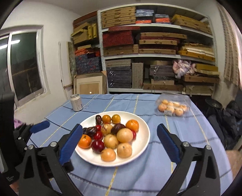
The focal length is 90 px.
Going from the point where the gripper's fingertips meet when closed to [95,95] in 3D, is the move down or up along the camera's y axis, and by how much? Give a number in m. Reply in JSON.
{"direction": "up", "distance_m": 0.066}

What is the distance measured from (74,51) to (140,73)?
4.317 ft

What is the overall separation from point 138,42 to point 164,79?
678 millimetres

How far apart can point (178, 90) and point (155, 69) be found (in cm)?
47.4

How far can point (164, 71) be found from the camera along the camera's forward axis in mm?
1183

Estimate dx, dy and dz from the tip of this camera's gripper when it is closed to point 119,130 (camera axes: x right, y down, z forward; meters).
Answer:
(-0.001, 0.057, 0.135)

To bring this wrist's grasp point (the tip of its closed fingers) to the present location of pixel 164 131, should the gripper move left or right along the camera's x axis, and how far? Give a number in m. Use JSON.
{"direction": "right", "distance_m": 0.049}

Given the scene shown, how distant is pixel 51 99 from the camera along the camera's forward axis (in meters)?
1.206

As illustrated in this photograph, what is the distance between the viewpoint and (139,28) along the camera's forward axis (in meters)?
0.953

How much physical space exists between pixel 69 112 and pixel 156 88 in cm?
116.6

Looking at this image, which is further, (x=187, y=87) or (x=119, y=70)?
(x=119, y=70)

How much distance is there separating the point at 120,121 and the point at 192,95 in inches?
50.83

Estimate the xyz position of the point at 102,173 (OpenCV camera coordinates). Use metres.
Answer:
(-0.045, 0.197, 0.187)

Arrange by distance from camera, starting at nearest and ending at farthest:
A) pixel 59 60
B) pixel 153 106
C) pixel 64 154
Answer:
1. pixel 64 154
2. pixel 153 106
3. pixel 59 60

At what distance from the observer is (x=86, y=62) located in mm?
1520

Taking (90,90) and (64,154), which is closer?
(64,154)

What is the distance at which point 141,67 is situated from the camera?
4.234 feet

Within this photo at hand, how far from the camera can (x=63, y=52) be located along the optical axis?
1262 mm

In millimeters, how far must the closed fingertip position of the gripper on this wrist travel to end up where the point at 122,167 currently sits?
166

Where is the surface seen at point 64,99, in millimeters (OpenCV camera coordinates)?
(-976, 12, 1459)

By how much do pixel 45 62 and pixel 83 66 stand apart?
73.5cm

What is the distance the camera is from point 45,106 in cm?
109.8

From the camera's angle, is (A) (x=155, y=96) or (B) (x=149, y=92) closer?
(A) (x=155, y=96)

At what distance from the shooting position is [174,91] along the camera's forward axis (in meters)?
1.208

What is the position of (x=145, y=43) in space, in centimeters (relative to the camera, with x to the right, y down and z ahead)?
(35.6, -76.2, 107.4)

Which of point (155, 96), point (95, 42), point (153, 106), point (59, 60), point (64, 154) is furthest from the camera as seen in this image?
point (95, 42)

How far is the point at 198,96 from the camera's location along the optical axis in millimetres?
1045
